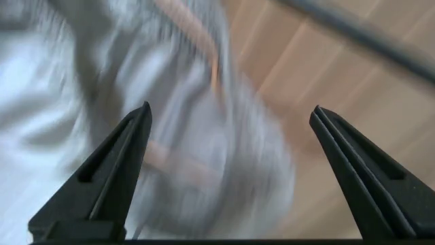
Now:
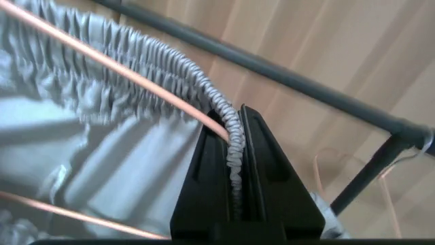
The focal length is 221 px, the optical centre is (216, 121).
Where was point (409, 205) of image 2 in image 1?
out of view
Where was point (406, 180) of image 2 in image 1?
out of view
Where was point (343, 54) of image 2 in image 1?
out of view
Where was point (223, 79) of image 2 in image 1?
[304, 60]
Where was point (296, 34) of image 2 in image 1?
[413, 18]
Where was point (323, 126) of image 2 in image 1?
[407, 134]
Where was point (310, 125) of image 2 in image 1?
[392, 129]
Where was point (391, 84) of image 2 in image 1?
out of view
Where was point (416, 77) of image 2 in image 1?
out of view
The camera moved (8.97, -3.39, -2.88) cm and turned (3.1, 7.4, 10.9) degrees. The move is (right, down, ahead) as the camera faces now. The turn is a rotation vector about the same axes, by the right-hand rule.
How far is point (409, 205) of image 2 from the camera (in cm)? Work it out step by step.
Match in image 1: out of view, so can't triangulate
Depth ≈ 67.2 cm
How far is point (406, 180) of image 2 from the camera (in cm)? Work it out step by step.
Match in image 1: out of view, so can't triangulate
Depth ≈ 63.2 cm
